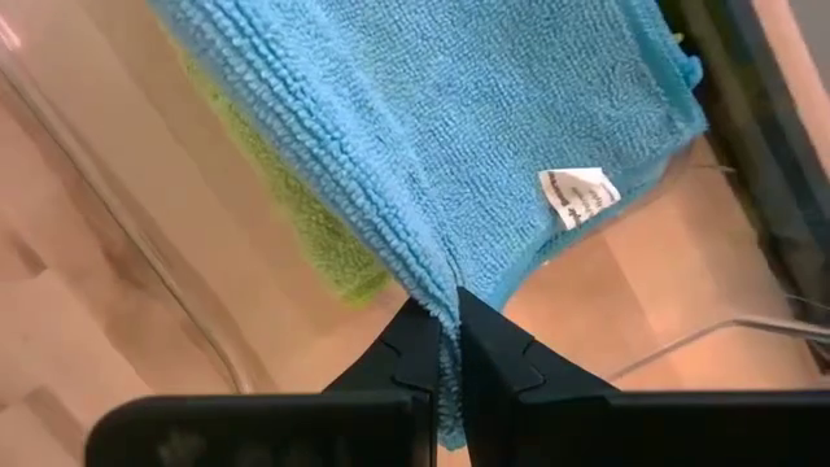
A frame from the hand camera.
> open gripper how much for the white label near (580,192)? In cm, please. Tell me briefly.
The white label near (580,192) measures 2.3 cm across.
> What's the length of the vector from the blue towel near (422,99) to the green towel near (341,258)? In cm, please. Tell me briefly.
The blue towel near (422,99) and the green towel near (341,258) are 6.9 cm apart.
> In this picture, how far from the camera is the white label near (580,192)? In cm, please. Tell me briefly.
The camera is separated from the white label near (580,192) by 16.0 cm.
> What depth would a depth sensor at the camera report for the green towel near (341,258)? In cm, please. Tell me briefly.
The camera is separated from the green towel near (341,258) by 16.9 cm.
